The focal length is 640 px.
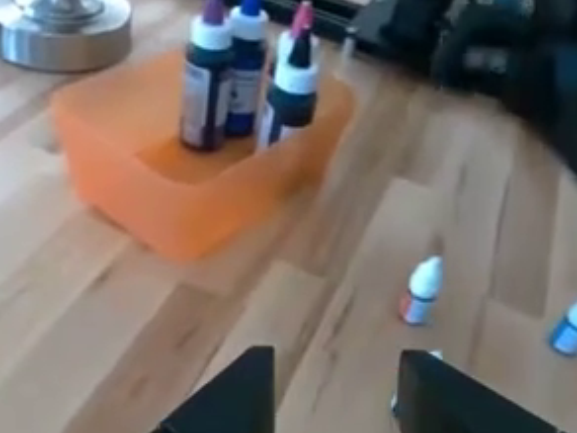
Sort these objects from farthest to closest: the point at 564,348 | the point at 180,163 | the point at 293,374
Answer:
1. the point at 180,163
2. the point at 564,348
3. the point at 293,374

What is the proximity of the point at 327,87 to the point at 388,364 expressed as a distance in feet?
0.721

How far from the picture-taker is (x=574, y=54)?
0.371 m

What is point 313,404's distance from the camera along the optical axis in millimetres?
343

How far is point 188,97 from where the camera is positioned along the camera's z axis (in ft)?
1.582

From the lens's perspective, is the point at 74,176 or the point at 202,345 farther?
the point at 74,176

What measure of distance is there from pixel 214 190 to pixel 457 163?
0.270 meters

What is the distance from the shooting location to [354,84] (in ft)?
2.143

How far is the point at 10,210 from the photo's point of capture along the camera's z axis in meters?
0.421

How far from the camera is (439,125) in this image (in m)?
0.620

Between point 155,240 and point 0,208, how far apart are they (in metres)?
0.106

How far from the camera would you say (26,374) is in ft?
1.073

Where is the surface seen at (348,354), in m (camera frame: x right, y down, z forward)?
(0.036, 0.082, 0.374)

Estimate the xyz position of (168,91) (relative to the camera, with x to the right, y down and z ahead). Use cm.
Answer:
(-9.1, -9.4, 49.7)

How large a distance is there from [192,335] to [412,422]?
283 millimetres

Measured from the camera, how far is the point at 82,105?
43.4 centimetres

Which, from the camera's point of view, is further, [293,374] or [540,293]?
[540,293]

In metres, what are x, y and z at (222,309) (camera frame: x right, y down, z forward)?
(-0.040, 0.057, 0.385)

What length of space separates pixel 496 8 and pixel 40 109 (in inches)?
13.75

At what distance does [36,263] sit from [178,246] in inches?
3.41

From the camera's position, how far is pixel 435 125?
2.031ft

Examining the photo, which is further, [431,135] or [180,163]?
[431,135]

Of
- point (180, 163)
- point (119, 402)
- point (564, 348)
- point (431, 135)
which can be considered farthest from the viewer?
point (431, 135)
